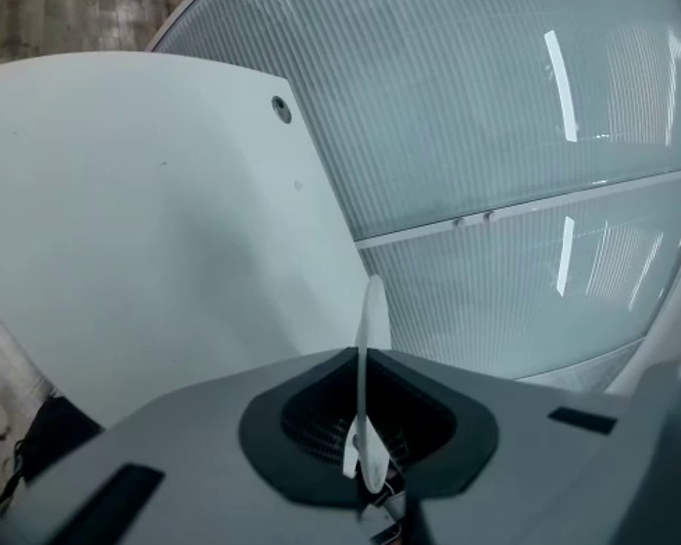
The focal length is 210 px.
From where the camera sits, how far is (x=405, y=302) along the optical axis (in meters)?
0.821

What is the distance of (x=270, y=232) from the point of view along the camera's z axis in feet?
1.101

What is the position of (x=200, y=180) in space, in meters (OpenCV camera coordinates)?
(-0.175, -0.110, 0.222)

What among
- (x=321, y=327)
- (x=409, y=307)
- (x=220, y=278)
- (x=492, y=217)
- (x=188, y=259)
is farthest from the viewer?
(x=409, y=307)

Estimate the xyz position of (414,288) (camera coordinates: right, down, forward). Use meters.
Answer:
(0.283, 0.064, 0.772)

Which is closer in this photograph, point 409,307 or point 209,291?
point 209,291

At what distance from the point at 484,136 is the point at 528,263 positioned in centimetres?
47.8

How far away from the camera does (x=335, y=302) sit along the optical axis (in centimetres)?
50.3

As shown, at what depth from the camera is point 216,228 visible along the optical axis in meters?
0.242

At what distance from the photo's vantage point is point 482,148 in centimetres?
44.3

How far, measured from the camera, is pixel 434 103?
1.366 feet

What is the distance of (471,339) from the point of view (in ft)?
2.829

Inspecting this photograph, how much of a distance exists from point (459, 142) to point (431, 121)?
9.7 centimetres

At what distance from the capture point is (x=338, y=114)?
499 mm

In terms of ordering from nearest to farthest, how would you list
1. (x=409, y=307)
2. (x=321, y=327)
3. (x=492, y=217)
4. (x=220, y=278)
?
(x=220, y=278)
(x=321, y=327)
(x=492, y=217)
(x=409, y=307)

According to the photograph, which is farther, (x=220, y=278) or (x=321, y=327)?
(x=321, y=327)

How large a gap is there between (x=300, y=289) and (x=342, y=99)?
1.708 feet

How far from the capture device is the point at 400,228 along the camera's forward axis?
653 millimetres

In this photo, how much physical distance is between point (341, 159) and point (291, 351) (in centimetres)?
52.9

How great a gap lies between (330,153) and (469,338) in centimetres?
96.5

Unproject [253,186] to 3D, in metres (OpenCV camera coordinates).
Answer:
(-0.139, -0.133, 0.306)

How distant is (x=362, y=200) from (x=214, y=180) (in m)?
0.470
